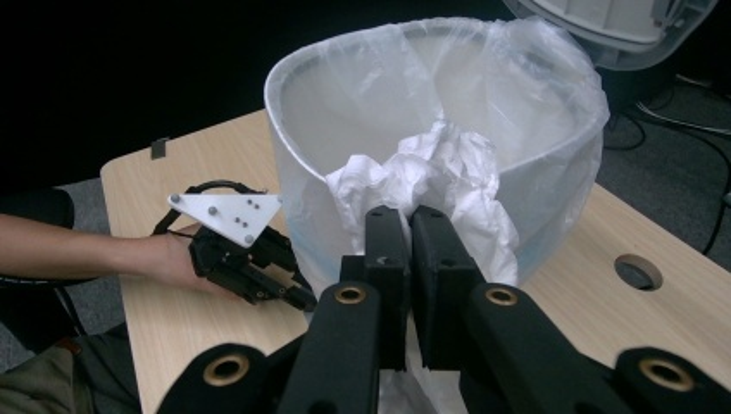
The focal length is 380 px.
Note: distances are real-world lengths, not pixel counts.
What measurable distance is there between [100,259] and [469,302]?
0.400 m

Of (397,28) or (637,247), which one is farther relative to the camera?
(637,247)

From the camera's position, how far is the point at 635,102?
71.49 inches

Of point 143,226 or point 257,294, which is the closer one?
point 257,294

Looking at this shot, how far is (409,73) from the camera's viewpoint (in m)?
0.315

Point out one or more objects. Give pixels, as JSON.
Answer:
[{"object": "tissue", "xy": [431, 169]}]

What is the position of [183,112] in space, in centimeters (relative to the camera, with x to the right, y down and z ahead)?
(-60.8, -32.1, 125.6)

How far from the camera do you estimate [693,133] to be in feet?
5.488

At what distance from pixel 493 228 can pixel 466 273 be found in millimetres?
42

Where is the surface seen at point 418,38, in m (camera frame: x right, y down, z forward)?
(0.046, -0.142, 0.313)

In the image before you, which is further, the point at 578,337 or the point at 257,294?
the point at 578,337

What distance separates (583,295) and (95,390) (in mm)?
564

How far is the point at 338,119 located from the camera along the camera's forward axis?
31.6cm

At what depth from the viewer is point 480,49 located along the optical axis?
0.311 m

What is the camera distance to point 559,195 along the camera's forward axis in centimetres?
20.9

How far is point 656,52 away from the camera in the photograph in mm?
205

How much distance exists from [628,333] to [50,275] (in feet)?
1.909

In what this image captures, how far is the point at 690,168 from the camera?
1.524 meters
